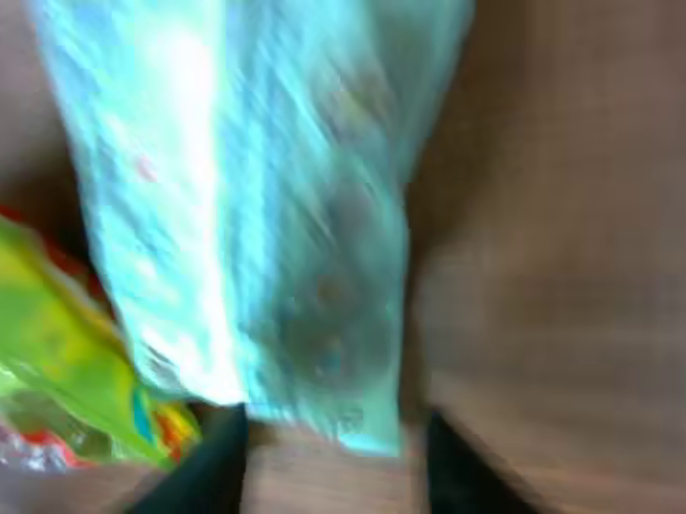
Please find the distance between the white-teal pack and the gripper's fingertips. 2.5 inches.
